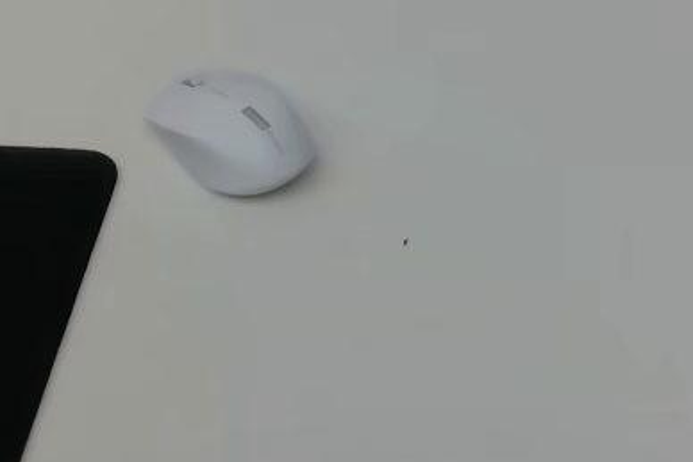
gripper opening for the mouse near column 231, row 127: 5.9cm
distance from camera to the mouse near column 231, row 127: 51.0cm
